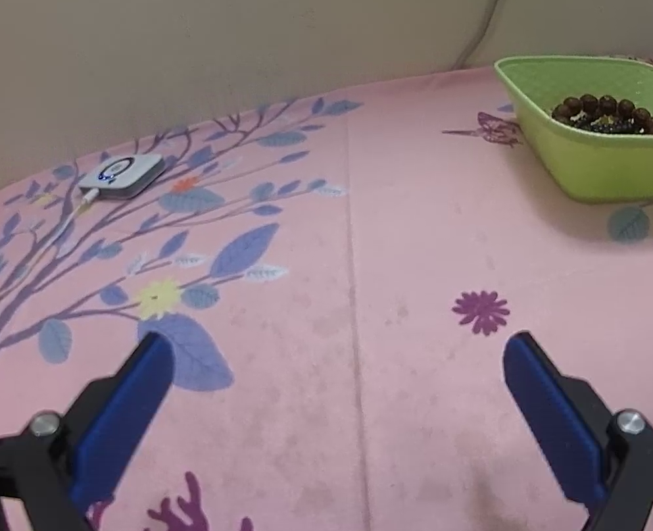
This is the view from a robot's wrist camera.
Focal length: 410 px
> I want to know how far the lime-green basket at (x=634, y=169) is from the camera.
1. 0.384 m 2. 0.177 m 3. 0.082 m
2.
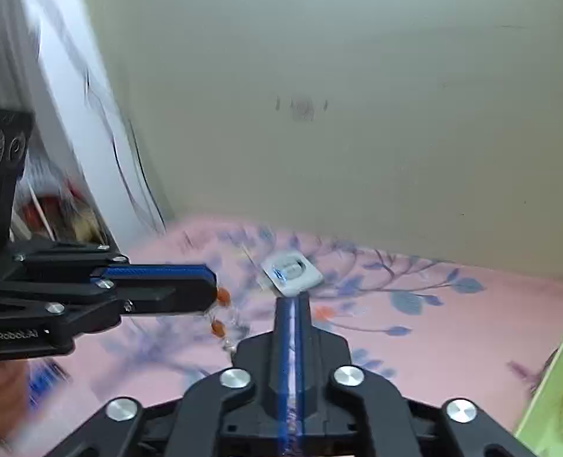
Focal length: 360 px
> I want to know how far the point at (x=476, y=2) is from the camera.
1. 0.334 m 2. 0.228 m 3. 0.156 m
2.
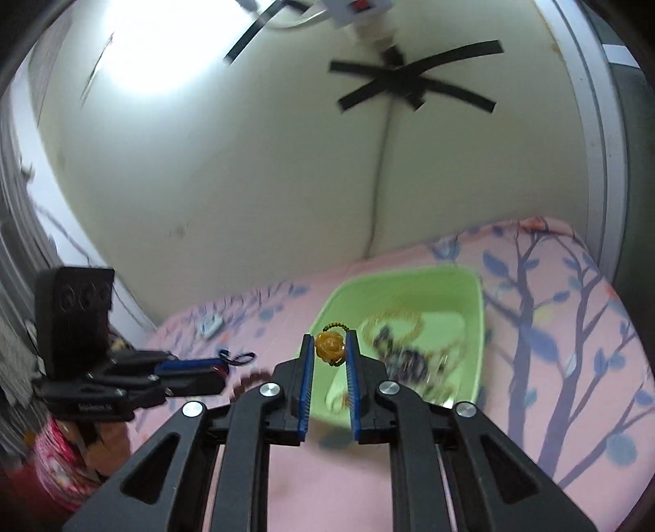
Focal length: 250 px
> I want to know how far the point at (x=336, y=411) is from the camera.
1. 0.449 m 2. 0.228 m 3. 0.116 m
2.
